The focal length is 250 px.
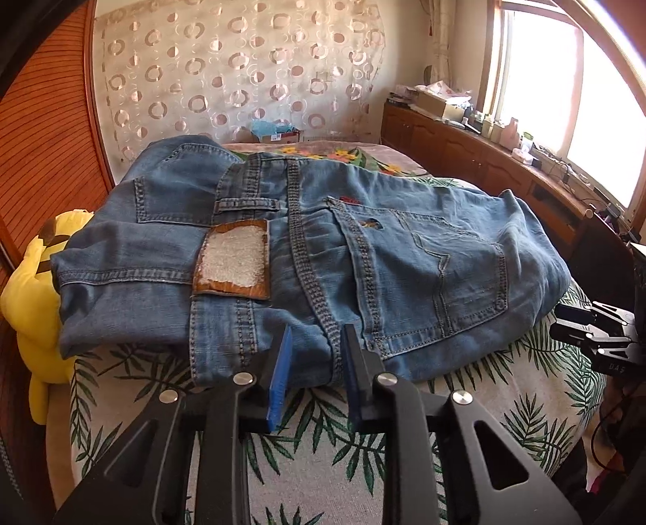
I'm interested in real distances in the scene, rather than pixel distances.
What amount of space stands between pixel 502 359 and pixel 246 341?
0.679 feet

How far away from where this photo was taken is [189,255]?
0.159 meters

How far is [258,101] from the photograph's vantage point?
1.479 m

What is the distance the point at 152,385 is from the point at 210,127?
187.6 cm

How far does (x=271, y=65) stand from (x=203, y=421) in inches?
77.81

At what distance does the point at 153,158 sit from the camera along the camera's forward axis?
219 mm

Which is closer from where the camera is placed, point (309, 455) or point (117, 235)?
point (309, 455)

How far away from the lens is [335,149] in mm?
1225

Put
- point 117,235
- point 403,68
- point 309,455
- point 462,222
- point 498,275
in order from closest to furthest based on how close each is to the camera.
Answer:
1. point 309,455
2. point 117,235
3. point 498,275
4. point 462,222
5. point 403,68

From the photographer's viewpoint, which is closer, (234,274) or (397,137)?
(234,274)

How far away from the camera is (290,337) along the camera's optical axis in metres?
0.112

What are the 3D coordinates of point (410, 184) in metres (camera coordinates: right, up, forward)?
(0.111, 0.103, 0.271)

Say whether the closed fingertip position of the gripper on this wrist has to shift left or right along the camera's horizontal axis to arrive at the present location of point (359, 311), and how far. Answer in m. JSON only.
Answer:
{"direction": "right", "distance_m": 0.027}

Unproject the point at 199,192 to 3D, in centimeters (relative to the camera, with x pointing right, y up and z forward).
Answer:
(-12.0, 8.0, 22.4)

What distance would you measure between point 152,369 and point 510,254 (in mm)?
322

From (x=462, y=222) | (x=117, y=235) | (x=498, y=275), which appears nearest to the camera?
(x=117, y=235)

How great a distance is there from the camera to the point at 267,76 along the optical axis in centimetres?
136.2

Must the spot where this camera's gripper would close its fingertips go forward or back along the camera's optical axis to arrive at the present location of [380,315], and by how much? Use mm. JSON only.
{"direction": "forward", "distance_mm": 28}

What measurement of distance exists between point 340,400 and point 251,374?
0.095 meters

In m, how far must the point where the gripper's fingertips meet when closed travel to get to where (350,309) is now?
0.035

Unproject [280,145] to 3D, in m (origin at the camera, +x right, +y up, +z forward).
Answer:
(-0.202, 0.672, 1.215)

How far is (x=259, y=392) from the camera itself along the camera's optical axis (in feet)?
0.228

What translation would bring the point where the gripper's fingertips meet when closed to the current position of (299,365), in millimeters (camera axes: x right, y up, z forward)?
(-10, -17, 0)

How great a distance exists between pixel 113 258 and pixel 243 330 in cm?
11.5

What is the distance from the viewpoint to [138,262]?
0.141 meters

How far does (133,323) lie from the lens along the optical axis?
11.4 centimetres
